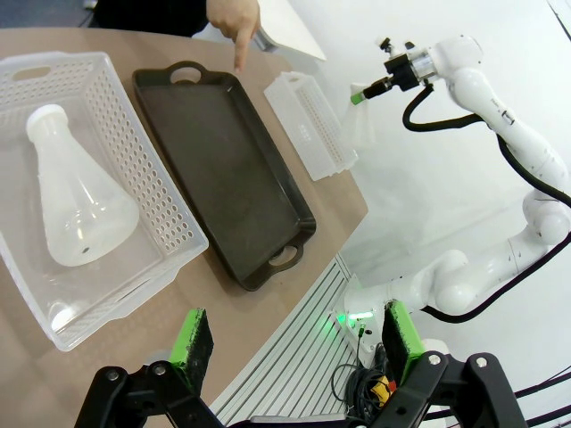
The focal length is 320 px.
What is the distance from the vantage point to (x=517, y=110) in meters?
1.206

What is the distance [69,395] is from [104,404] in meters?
0.261

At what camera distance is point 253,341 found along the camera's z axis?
46.0cm

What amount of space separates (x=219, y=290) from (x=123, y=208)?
0.208m

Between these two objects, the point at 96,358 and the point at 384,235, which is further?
the point at 384,235

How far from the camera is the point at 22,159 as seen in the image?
0.276 m

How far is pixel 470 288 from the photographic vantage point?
734 millimetres

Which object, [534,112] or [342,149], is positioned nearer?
[342,149]

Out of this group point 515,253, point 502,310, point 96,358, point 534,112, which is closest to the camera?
point 96,358

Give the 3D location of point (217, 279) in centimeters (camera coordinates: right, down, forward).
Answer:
(-9.9, 8.9, 45.5)

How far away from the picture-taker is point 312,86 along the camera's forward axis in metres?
0.909

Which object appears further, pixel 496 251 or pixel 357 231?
pixel 357 231

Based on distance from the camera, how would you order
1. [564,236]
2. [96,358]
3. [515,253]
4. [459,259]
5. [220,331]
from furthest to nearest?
[459,259] > [515,253] > [564,236] > [220,331] > [96,358]

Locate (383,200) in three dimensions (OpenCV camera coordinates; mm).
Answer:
(534, -96, 1713)

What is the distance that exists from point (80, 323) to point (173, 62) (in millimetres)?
497

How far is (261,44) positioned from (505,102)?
1.155 metres

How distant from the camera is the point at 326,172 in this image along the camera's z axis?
0.789m

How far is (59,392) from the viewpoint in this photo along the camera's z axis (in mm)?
229

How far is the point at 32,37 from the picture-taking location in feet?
1.032

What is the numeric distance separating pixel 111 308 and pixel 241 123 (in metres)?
0.482

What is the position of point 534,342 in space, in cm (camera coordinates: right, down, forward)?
(145.7, 73.2, 138.6)

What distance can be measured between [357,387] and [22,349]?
86.7cm

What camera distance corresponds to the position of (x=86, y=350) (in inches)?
10.70
